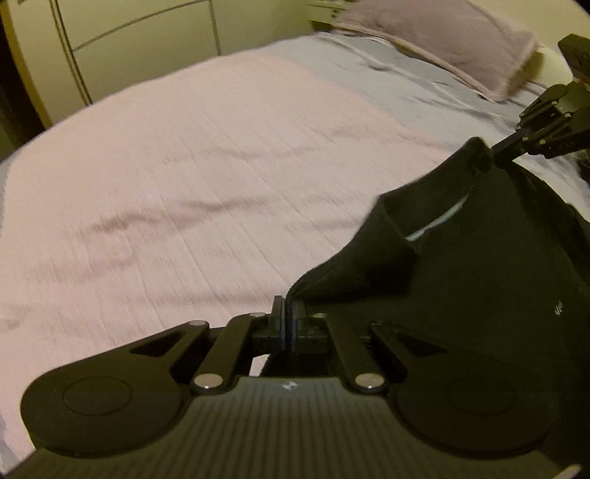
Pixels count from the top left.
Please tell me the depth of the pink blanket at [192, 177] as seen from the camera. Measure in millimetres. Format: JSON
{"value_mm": 363}
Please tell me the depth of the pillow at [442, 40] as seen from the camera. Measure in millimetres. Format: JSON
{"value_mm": 619}
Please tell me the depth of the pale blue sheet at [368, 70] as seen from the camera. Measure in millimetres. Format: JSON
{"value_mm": 605}
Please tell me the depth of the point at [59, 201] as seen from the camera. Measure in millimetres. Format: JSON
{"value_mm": 342}
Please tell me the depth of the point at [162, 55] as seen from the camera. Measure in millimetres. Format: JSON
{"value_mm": 1181}
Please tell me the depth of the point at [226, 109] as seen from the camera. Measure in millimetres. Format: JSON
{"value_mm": 472}
